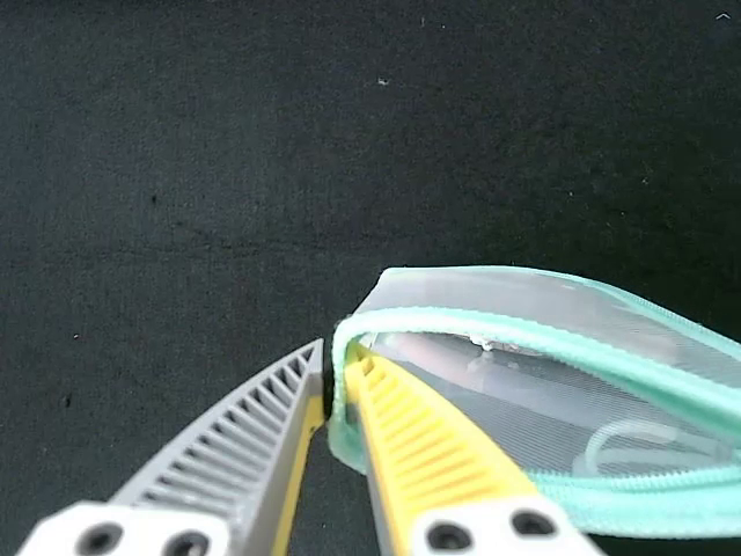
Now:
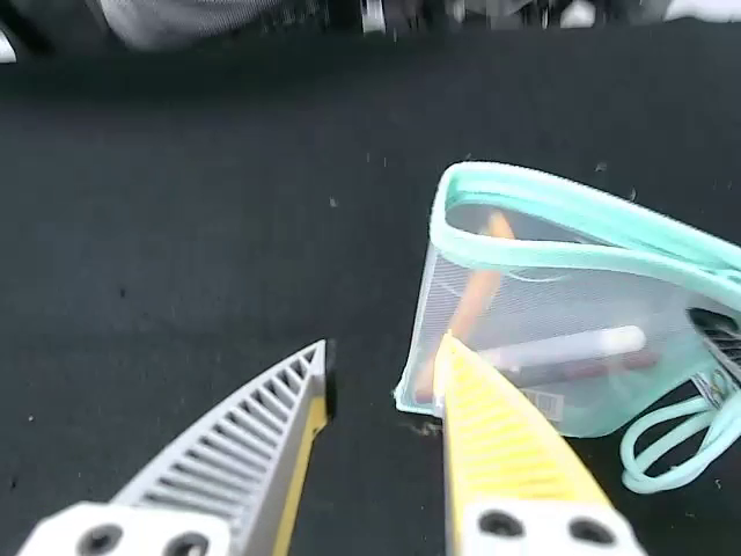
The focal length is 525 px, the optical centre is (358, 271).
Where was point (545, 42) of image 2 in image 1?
out of view
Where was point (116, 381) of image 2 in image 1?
[157, 295]
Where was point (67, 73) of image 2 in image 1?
out of view
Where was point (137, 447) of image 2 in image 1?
[187, 364]
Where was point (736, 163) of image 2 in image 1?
out of view
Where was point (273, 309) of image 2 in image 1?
[319, 212]
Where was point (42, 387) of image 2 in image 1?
[82, 302]
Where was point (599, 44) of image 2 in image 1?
out of view
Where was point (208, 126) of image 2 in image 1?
out of view
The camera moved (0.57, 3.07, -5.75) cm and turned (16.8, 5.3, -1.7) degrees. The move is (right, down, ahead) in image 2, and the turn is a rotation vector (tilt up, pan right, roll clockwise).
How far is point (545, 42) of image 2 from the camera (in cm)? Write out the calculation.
In image 1: out of view, so can't triangulate
Estimated depth ~ 50.2 cm
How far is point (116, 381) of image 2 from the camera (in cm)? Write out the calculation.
In image 1: (157, 295)
Lens distortion: small
Without the rotation = (157, 295) rotated by (-16.8, -5.3, 1.7) degrees = (82, 453)
Disparity in y = 453 - 381 = 72 px
Pixels from centre = 453 - 271 = 182 px
Depth = (focal length * move down - pixels from centre * move ahead) / disparity = (525 * 3.07 - 182 * (-5.75)) / 72 = (1611.75 - (-1046.5)) / 72 = 2658.25 / 72 = 36.9 cm
